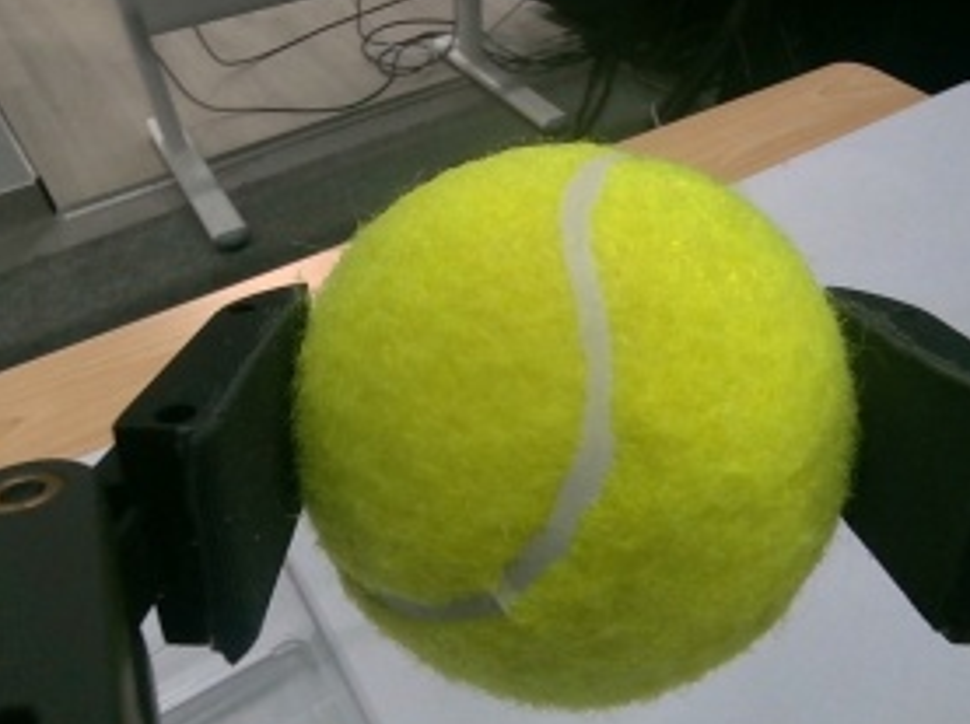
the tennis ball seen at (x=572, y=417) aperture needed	69 millimetres
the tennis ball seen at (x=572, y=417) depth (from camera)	78 millimetres
